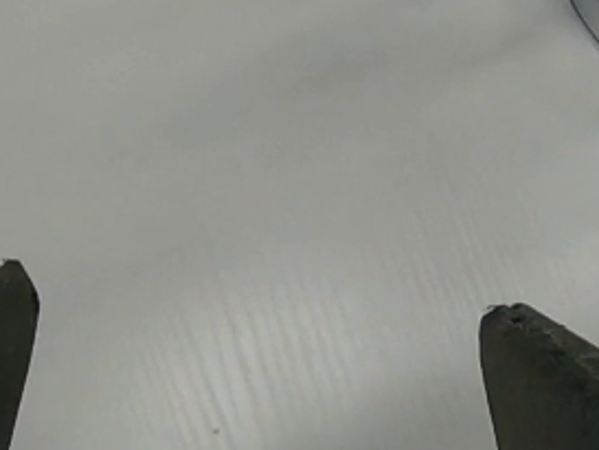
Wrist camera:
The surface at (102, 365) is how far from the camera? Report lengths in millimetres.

328 mm.

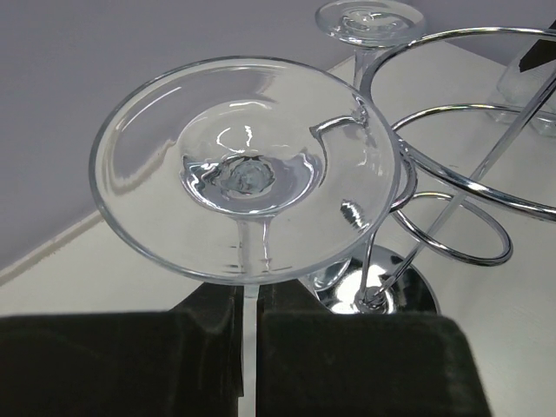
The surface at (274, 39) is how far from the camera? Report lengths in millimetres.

461 mm.

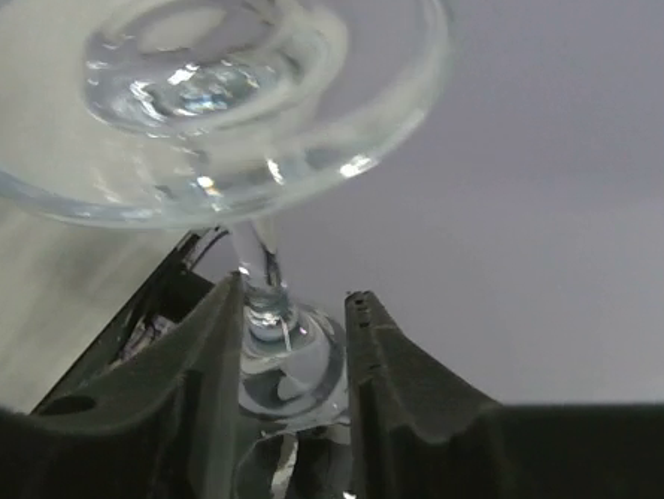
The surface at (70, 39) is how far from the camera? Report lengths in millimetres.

128 mm.

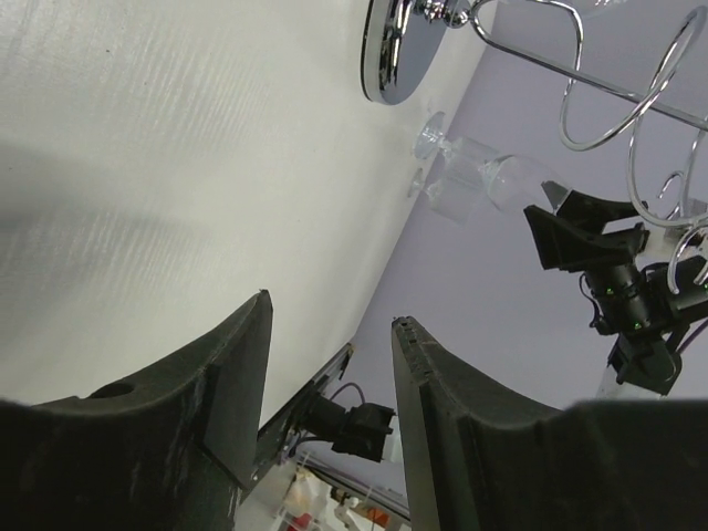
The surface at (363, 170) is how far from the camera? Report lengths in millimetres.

408 mm.

